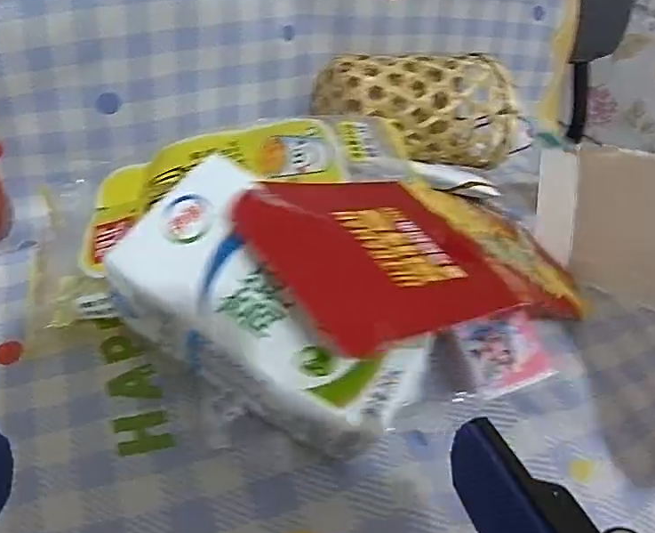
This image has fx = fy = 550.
Depth check: is pixel x=339, y=185 in front of pixel x=545, y=495 from the camera's point of view?
A: Yes
B: No
B
Is pixel x=499, y=330 at a shallower depth than pixel x=139, y=477?
A: Yes
B: No
B
What is the distance between the camera and pixel x=34, y=348?
A: 43.2 centimeters
B: 6.6 centimeters
C: 23.1 centimeters
D: 12.3 centimeters
C
Depth of pixel x=304, y=288 from the viewer?
A: 31.0 centimeters
B: 55.9 centimeters
C: 9.5 centimeters
D: 17.1 centimeters
D
Distance from pixel x=139, y=477 to pixel x=34, y=348?
A: 16.7 centimeters
B: 54.9 centimeters
C: 9.2 centimeters
D: 30.2 centimeters
C
what depth is pixel x=226, y=223 at
A: 8.8 centimeters
B: 18.9 centimeters
B
What's the as-the-crow-flies distance from pixel x=226, y=223 to pixel x=304, y=288?
A: 3.9 centimeters
B: 2.4 centimeters
C: 0.9 centimeters
D: 1.5 centimeters
A
I'm wondering how far pixel x=339, y=185 is from pixel x=499, y=330.
A: 5.7 centimeters
B: 3.6 centimeters
C: 9.0 centimeters
C
